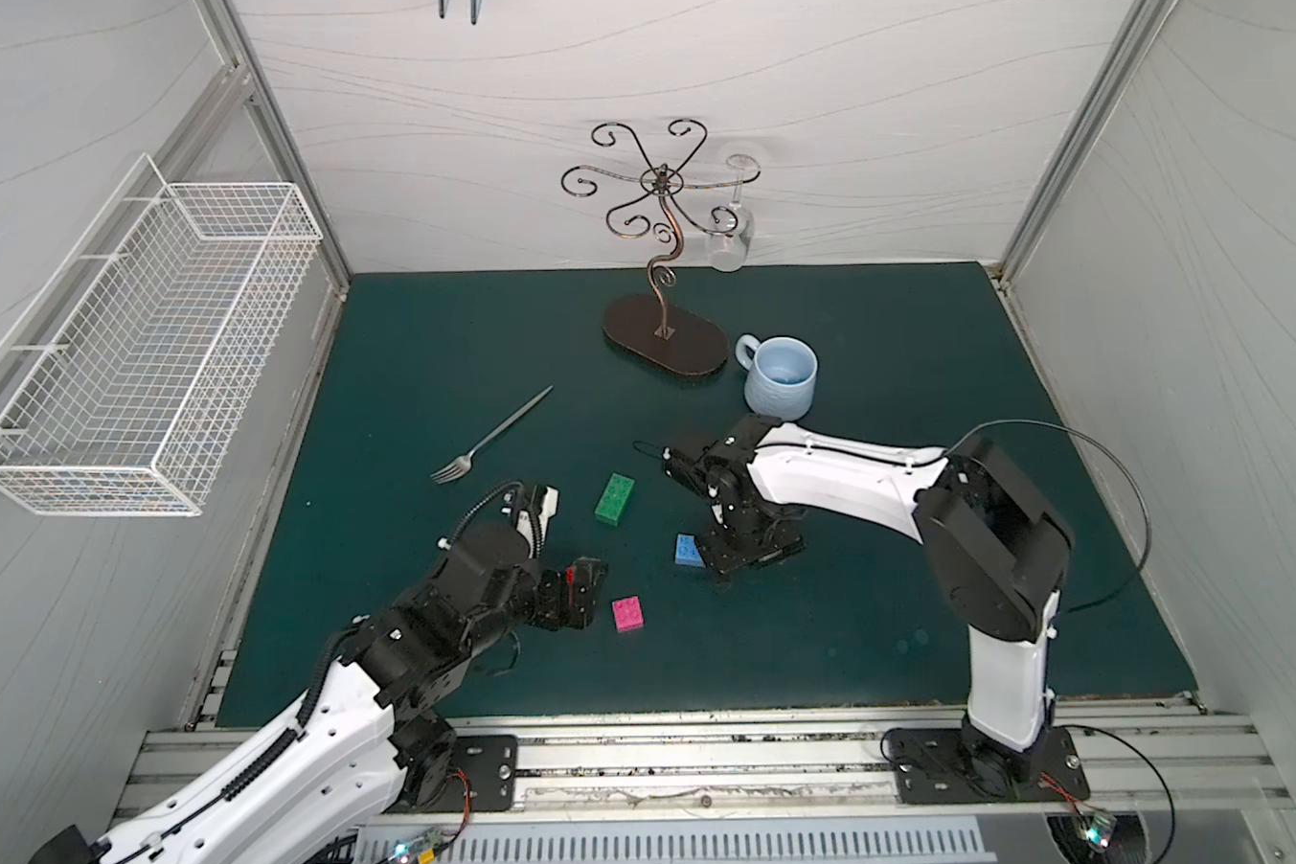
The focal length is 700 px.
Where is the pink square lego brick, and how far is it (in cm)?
(627, 612), 84.9 cm
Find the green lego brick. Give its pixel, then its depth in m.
(612, 507), 0.943 m
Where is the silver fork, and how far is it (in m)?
(456, 471), 0.975 m
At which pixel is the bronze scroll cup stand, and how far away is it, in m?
(653, 334), 1.131 m
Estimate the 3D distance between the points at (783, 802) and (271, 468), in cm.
82.1
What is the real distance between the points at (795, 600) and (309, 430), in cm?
72.5
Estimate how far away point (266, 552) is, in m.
0.924
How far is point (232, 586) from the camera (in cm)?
93.2
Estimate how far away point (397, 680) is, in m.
0.552
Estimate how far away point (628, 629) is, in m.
0.848
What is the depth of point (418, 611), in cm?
63.0
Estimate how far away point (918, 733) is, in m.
0.780
